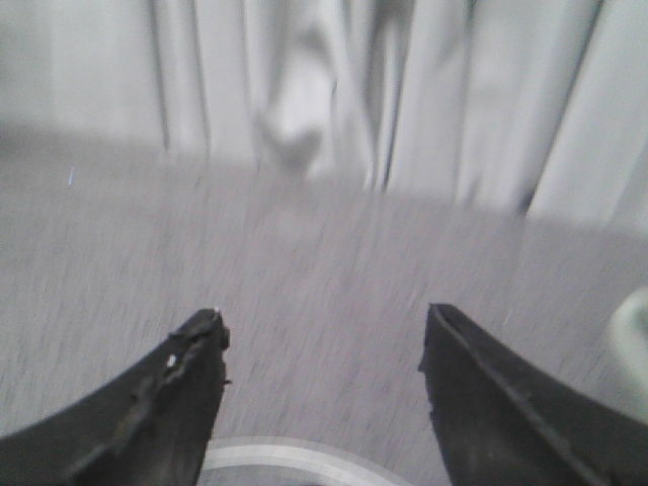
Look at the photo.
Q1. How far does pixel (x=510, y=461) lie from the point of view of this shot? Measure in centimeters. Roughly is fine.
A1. 7 cm

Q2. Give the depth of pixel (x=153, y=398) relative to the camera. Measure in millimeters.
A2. 73 mm

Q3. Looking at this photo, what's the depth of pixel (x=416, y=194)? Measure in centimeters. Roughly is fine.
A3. 59 cm

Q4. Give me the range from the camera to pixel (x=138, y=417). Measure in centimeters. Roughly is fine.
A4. 7 cm

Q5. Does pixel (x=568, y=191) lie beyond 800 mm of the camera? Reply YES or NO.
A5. NO

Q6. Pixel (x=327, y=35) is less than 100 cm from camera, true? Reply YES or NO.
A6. YES

